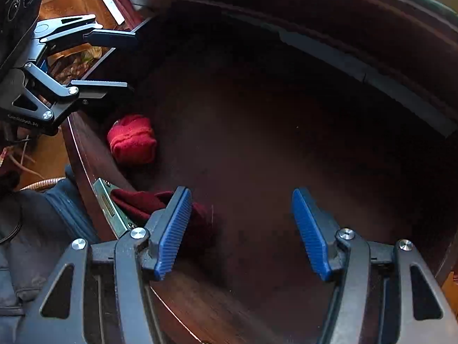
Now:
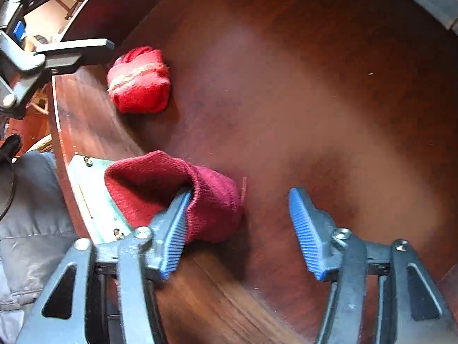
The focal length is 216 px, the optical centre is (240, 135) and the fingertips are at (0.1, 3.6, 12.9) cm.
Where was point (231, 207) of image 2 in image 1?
[206, 222]
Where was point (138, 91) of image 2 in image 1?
[135, 146]
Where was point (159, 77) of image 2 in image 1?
[149, 138]
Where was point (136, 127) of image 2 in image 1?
[127, 177]
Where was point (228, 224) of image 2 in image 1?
[204, 236]
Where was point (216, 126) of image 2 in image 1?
[191, 173]
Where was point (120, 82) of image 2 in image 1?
[120, 139]
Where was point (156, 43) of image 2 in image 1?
[144, 113]
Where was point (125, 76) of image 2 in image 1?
[124, 135]
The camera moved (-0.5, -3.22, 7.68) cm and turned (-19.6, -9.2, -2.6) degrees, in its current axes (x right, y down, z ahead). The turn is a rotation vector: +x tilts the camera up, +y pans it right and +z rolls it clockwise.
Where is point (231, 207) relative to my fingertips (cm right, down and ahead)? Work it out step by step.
Match in image 1: (206, 222)
Lens distortion: too large to triangulate
Depth by eye: about 12.9 cm
Right of the camera = (x - centre x) * depth / focal length = (231 - 240) * 12.9 / 216 = -0.5 cm
Down from the camera = (y - centre y) * depth / focal length = (207 - 135) * 12.9 / 216 = 4.3 cm
From the fingertips = (right, down, depth) - fingertips = (-0.5, 4.3, 12.9) - (0.1, 3.6, 12.9) = (-0.6, 0.7, 0.0) cm
Between the fingers? yes
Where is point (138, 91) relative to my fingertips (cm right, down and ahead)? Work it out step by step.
Match in image 1: (135, 146)
Lens distortion: too large to triangulate
Depth by eye: about 15.4 cm
Right of the camera: about -8.1 cm
Down from the camera: about -3.5 cm
From the fingertips = (right, down, depth) - fingertips = (-8.1, -3.5, 15.4) - (0.1, 3.6, 12.9) = (-8.2, -7.1, 2.5) cm
Between the fingers? no
